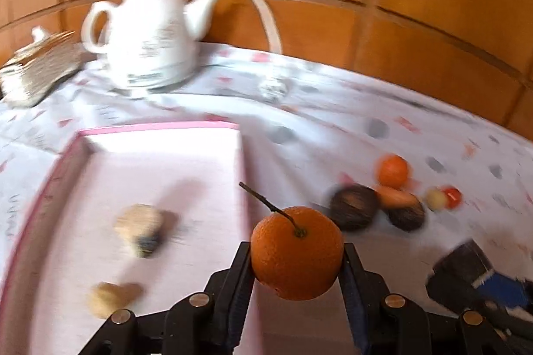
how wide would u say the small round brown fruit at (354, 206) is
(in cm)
Around 4.3cm
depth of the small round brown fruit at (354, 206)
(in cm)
Around 21.8cm
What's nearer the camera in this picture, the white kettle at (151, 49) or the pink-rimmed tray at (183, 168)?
The pink-rimmed tray
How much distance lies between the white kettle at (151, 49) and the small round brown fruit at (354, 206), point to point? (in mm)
Around 334mm
